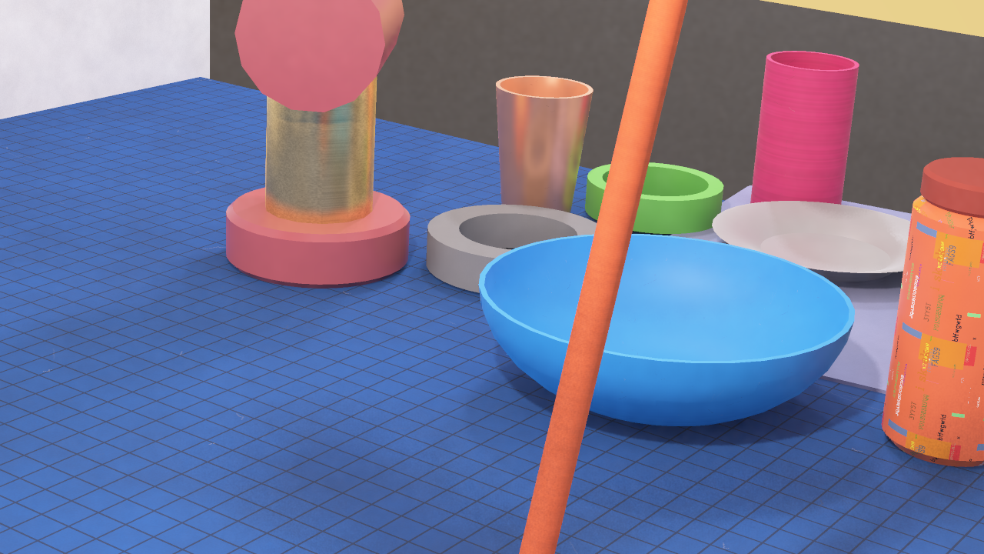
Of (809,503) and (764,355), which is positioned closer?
(809,503)

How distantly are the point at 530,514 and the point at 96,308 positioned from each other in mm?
485

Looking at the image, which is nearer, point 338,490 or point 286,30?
point 338,490

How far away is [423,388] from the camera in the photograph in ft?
2.996

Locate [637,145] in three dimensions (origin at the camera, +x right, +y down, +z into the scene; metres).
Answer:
(0.047, -0.042, 0.549)

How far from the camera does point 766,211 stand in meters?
1.204

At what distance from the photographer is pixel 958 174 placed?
2.723 feet

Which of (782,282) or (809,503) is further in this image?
(782,282)

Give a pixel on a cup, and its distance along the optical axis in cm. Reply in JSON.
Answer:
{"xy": [540, 138], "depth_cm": 115.6}

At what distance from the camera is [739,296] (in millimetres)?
983

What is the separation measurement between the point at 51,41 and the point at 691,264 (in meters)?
0.658

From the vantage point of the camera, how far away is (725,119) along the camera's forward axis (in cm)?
430.7

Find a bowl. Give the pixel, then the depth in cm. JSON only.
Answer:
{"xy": [673, 322], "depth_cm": 98.7}

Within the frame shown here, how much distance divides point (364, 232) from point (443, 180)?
0.248 metres

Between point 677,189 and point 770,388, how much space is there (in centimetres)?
43.9

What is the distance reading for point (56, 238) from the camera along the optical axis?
3.647ft

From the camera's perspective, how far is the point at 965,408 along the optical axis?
84.1cm

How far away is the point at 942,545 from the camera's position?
77.7cm

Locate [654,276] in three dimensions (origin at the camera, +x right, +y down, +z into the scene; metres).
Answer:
(0.095, 0.000, 0.999)
